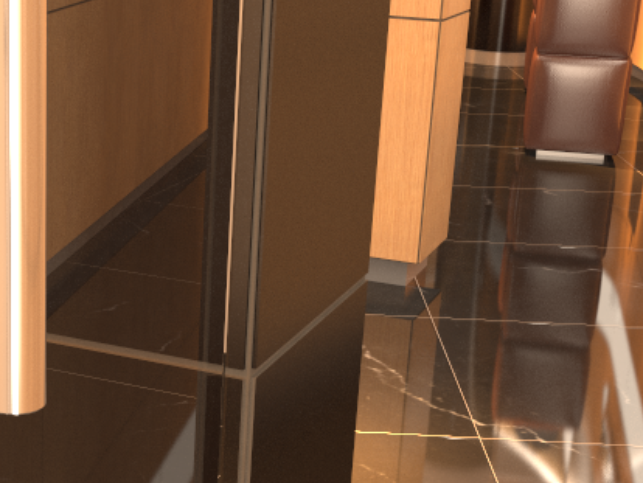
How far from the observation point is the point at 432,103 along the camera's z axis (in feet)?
15.5

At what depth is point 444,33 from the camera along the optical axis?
471 cm

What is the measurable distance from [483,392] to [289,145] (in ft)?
8.90

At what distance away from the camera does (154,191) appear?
1.00 m

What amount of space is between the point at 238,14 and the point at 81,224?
0.48m

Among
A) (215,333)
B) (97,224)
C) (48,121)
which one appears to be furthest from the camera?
(215,333)

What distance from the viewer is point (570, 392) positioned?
404 cm

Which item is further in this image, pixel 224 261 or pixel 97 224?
pixel 224 261

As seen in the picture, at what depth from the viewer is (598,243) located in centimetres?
570

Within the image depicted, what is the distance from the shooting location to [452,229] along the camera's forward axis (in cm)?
578

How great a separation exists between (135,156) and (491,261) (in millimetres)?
4464

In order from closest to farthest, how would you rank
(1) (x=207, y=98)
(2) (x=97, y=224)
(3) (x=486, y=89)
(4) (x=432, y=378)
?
(2) (x=97, y=224)
(1) (x=207, y=98)
(4) (x=432, y=378)
(3) (x=486, y=89)

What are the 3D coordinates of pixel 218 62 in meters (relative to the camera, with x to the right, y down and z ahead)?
(-0.09, -0.15, 1.19)

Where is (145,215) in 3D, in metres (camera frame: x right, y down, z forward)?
(-0.13, -0.02, 0.98)

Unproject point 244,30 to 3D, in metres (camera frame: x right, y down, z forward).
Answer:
(-0.07, -0.19, 1.29)

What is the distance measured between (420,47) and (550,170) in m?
2.50

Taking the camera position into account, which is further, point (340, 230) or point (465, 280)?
point (465, 280)

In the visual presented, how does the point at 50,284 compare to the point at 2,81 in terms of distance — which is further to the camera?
the point at 50,284

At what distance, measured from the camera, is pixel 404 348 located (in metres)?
4.30

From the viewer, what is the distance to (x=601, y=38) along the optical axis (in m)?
7.14

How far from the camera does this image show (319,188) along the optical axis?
1.49m

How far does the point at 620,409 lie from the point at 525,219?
214 cm

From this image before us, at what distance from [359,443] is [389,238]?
1.42m
